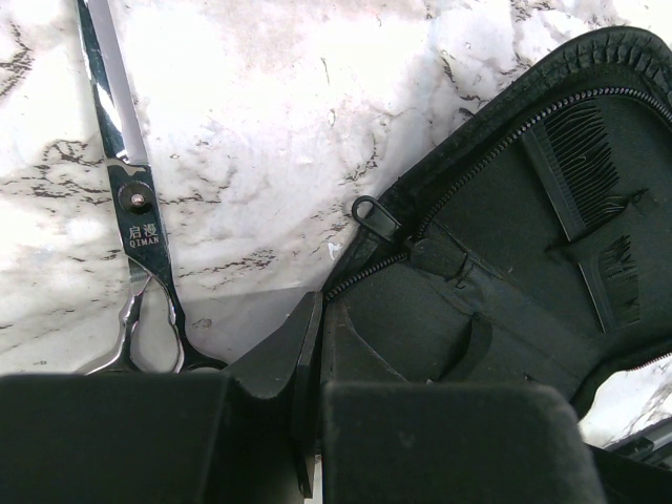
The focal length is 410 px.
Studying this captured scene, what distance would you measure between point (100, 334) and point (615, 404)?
0.360 meters

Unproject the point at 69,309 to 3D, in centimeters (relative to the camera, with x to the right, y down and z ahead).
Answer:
(-7.6, 1.5, 11.4)

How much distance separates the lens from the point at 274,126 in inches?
5.06

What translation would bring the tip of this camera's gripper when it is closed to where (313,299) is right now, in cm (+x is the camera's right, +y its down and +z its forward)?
(-0.2, -0.4, -1.0)

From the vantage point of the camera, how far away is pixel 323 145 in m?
0.138

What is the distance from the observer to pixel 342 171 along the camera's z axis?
14.5 cm

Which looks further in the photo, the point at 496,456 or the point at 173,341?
the point at 173,341

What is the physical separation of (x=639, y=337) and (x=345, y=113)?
228 mm

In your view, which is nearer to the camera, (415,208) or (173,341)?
(173,341)

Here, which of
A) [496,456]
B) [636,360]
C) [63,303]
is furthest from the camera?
[636,360]

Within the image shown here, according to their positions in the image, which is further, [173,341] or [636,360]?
[636,360]

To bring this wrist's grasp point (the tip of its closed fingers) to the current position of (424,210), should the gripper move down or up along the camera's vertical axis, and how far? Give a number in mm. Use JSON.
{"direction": "up", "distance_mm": 36}

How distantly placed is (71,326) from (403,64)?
0.444 feet

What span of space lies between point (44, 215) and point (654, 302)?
277 millimetres

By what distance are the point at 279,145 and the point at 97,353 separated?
84mm

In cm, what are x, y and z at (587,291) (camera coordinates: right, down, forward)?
(12.8, 1.8, 21.1)

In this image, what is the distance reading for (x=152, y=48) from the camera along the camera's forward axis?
107 millimetres

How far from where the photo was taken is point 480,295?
0.630 ft

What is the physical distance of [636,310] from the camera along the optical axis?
22.6 cm

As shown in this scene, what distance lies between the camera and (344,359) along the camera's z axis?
3.47 inches

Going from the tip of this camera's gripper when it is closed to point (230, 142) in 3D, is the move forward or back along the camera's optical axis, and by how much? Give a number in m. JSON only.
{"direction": "back", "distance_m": 0.026}

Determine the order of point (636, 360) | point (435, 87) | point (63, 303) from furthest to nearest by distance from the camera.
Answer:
1. point (636, 360)
2. point (435, 87)
3. point (63, 303)

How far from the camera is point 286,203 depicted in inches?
5.41

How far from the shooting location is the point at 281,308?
5.81 inches

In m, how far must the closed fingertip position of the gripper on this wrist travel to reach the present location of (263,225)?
0.037

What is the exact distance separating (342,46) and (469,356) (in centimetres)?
15.0

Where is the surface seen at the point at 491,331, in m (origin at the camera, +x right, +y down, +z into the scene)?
(0.077, 0.037, 0.205)
